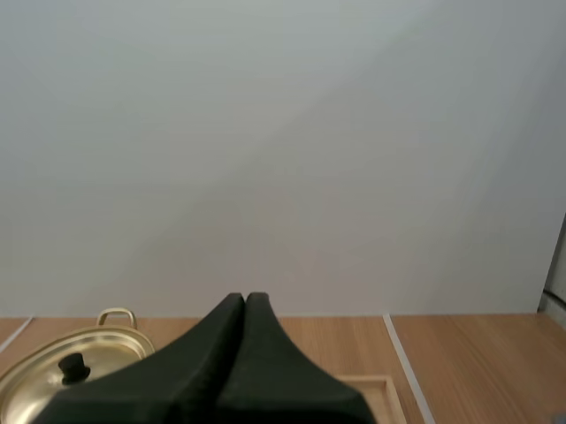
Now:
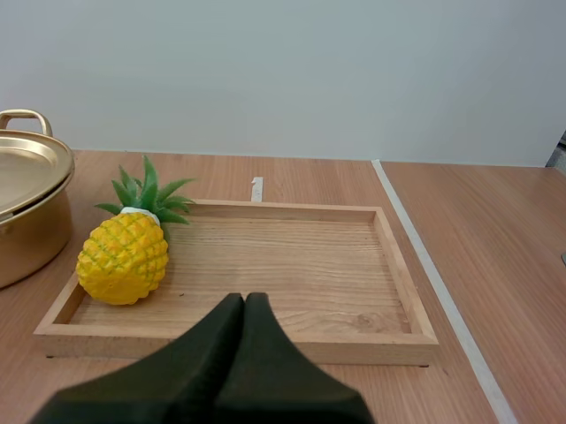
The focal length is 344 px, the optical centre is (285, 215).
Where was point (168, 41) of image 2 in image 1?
[219, 242]
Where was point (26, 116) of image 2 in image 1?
[118, 313]
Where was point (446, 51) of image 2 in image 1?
[430, 236]
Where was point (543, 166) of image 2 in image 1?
[535, 312]
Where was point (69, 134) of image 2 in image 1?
[139, 306]
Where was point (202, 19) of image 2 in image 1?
[243, 228]
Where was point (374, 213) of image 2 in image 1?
[385, 382]
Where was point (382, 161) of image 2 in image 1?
[392, 315]
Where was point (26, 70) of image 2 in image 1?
[116, 265]
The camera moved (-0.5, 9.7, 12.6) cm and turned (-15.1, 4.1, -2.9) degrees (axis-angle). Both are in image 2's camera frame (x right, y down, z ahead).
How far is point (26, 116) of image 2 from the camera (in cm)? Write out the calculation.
Match in image 1: (118, 313)
Lens distortion: small
With the camera's turn undone = (118, 313) rotated by (15.1, -4.1, 2.9) degrees = (91, 213)
Shift in y = 213 - 116 = 97 px
Pixels from centre = 213 - 215 = -2 px
Depth = (focal length · move down - pixels from centre · move ahead) / shift = (344 · 9.7 - (-2) · 12.6) / 97 = (3336.8 - (-25.2)) / 97 = 3362 / 97 = 34.7 cm
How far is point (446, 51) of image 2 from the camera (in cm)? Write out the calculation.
Match in image 1: (430, 236)
Lens distortion: small
With the camera's turn undone = (430, 236) rotated by (15.1, -4.1, 2.9) degrees = (405, 152)
Shift in y = 152 - 51 = 101 px
Pixels from centre = 152 - 215 = -63 px
Depth = (focal length · move down - pixels from centre · move ahead) / shift = (344 · 9.7 - (-63) · 12.6) / 101 = (3336.8 - (-793.8)) / 101 = 4130.6 / 101 = 40.9 cm
